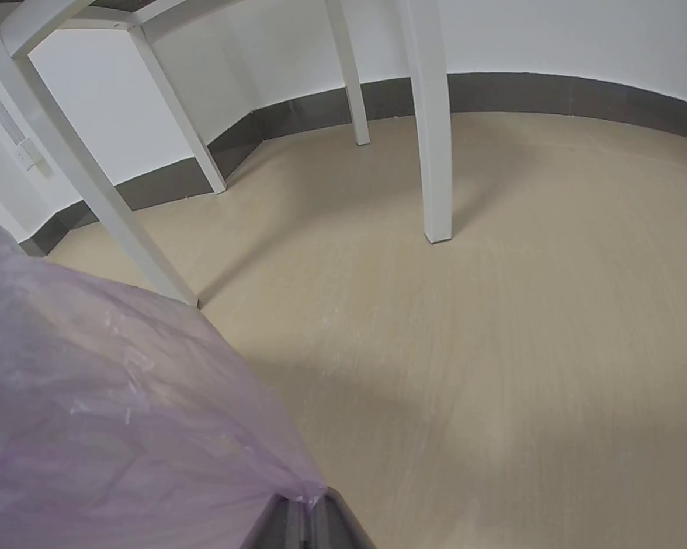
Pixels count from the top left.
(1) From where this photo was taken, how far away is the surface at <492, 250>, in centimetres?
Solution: The camera sees the surface at <492, 250> at a depth of 33.8 centimetres.
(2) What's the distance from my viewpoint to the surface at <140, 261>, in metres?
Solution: The camera is separated from the surface at <140, 261> by 0.302 metres.
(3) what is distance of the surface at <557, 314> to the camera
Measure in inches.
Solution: The range from the camera to the surface at <557, 314> is 10.3 inches.
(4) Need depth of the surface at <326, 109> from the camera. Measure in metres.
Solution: From the viewpoint of this photo, the surface at <326, 109> is 0.756 metres away.
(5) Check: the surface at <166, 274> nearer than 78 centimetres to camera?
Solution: Yes
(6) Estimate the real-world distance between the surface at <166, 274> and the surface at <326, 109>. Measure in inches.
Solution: The 3D distance between the surface at <166, 274> and the surface at <326, 109> comes to 24.7 inches.
